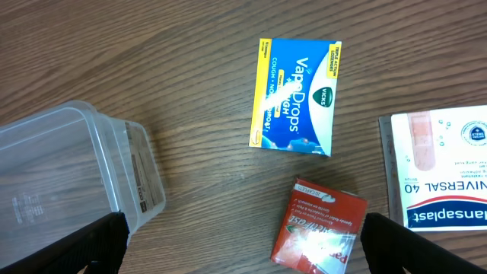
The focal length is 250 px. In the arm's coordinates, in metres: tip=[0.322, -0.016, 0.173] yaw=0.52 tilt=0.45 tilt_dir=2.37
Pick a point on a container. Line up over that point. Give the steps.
Container: pixel (80, 173)
Going straight down, the gripper lands at: (263, 168)
Offset right in the image ≈ -0.232 m
Offset up in the image ≈ -0.013 m
Image right, in the arm's axes = (cos(yaw), sin(yaw)) = (cos(0.52), sin(0.52)) = (0.868, 0.497)
Image up, in the arm's axes = (-sin(yaw), cos(yaw)) = (-0.497, 0.868)
Move = offset right · image right + offset up · image up = -0.232 · (0.868, 0.497) + (-0.013) · (-0.497, 0.868) = (-0.195, -0.127) m
Goal = tip + move = (0.322, -0.016) + (-0.195, -0.127) = (0.127, -0.143) m
Distance to move = √((-0.195)² + (-0.127)²) = 0.233 m
Lined up already (within 0.02 m)? 0.233 ≥ 0.02, so no
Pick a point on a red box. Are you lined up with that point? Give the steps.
Red box: pixel (325, 212)
Going straight down, the gripper lands at: (263, 168)
Offset right in the image ≈ 0.060 m
Offset up in the image ≈ -0.037 m
Image right, in the arm's axes = (cos(yaw), sin(yaw)) = (cos(0.52), sin(0.52)) = (0.868, 0.497)
Image up, in the arm's axes = (-sin(yaw), cos(yaw)) = (-0.497, 0.868)
Move = offset right · image right + offset up · image up = 0.060 · (0.868, 0.497) + (-0.037) · (-0.497, 0.868) = (0.070, -0.002) m
Goal = tip + move = (0.322, -0.016) + (0.070, -0.002) = (0.392, -0.018) m
Distance to move = √(0.070² + (-0.002)²) = 0.070 m
Lined up (within 0.02 m)? 0.070 ≥ 0.02, so no
